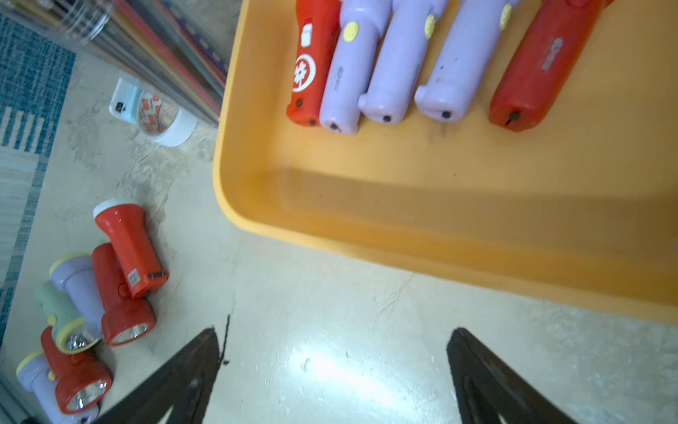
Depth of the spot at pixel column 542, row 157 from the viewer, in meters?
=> about 0.182 m
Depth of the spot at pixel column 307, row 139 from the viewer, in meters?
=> about 0.254 m
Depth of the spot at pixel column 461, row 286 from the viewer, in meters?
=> about 0.194 m
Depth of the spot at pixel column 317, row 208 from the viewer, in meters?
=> about 0.238 m
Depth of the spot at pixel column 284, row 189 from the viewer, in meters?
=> about 0.252 m
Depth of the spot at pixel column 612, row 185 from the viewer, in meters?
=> about 0.166 m
